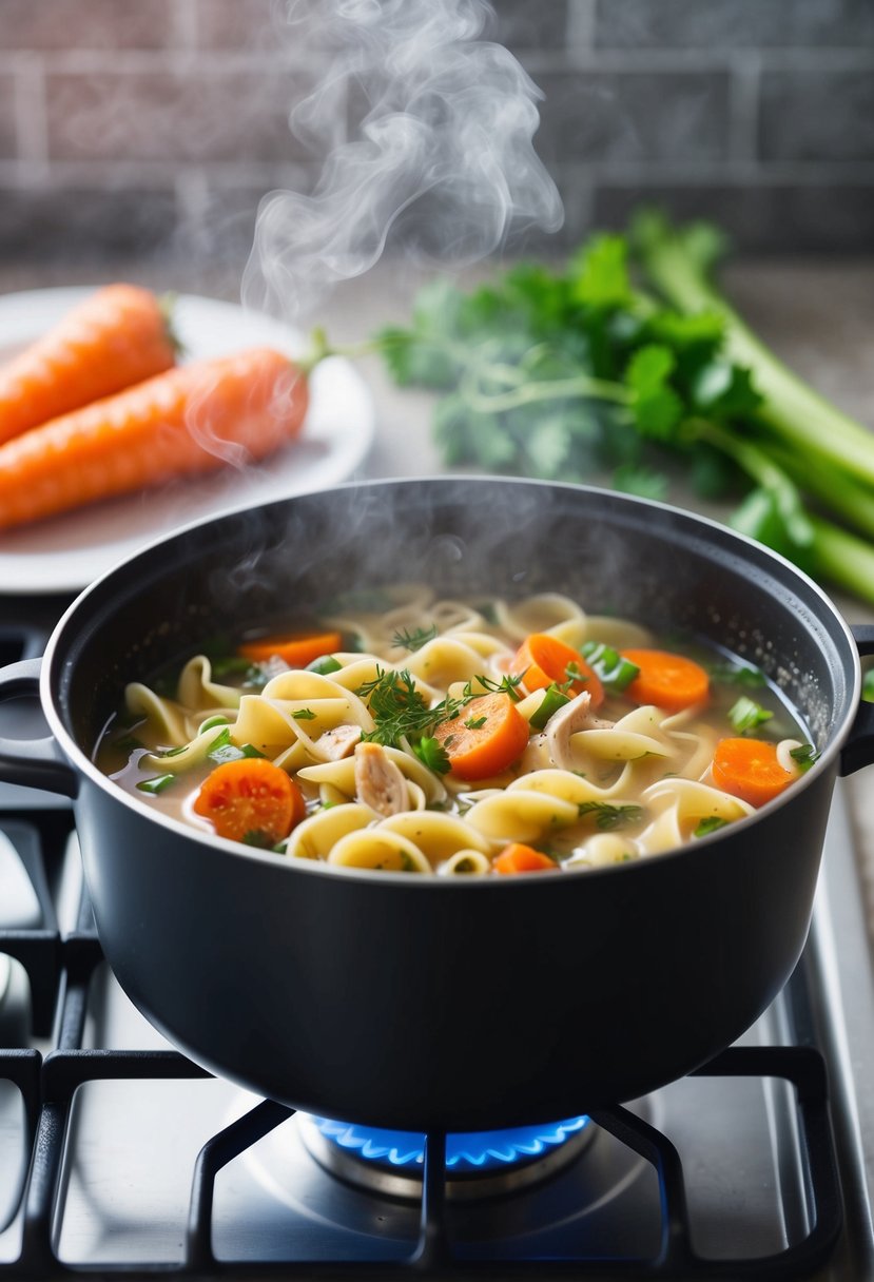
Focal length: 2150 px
Can you tell how far the pot rim is from the camera? Tell me briefly.
About 0.560 m from the camera.

How long would a straight line from the sliced carrot near x=250, y=801 to the black pot exterior near x=415, y=941 be? Tell me briefly.
Just about 0.145 m.

which one closer to camera, the spot at pixel x=282, y=886 or the gas burner near x=462, y=1156? Answer in a sentence.
It looks like the spot at pixel x=282, y=886 is nearer.

How far is the sliced carrot near x=250, y=801 from where the picture was taken? Tell me briefly.
Somewhere near 0.698 m.

Depth estimate for the black pot exterior near x=415, y=941, please. Tell me briefly.
Roughly 0.567 m from the viewpoint.

Figure out whether the spot at pixel x=247, y=1062 or the spot at pixel x=15, y=562 is nearer the camera. Tell me briefly.
the spot at pixel x=247, y=1062

